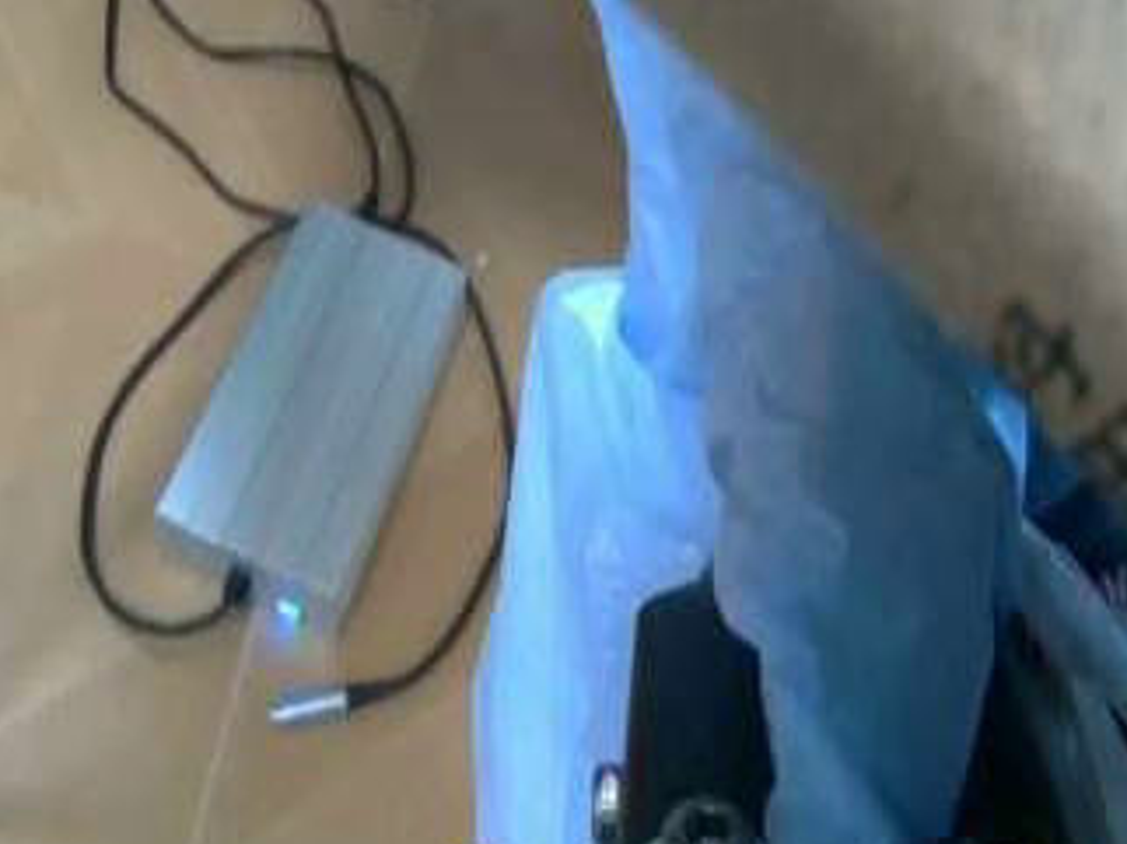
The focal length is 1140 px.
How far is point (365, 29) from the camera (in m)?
1.041
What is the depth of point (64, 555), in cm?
79.1
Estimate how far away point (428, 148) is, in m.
1.006
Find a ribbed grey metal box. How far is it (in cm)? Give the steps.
Position in the image: (306, 436)
Endpoints: (228, 367), (408, 453)
Size in pixels = sqrt((408 - 228)^2 + (453 - 367)^2) = 199 px
Actual size ≈ 13.8 cm
Depth = focal length * actual size / size in pixels = 1140 * 13.8 / 199 = 79.1 cm
